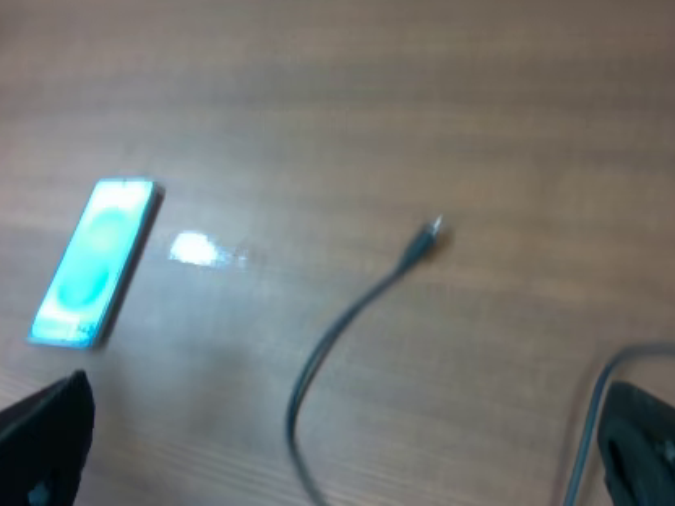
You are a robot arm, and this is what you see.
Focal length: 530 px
* **the phone at column 83, row 297 forward distance from tips along the gripper's pointing direction:** 0.271 m.
* **required lateral move for the phone at column 83, row 297:** Left.
